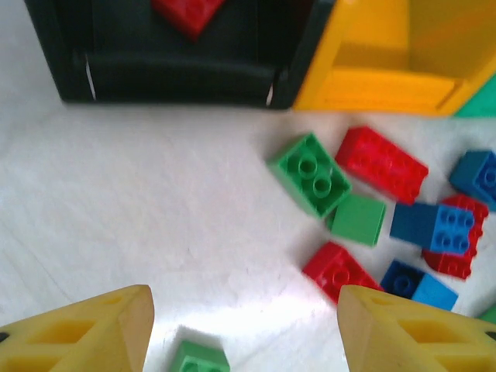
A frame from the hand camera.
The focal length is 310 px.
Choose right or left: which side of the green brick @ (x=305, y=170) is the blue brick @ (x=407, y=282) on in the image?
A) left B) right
B

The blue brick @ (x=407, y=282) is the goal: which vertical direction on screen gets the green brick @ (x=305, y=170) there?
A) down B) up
A

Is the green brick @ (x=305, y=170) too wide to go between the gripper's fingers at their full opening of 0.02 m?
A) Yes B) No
A

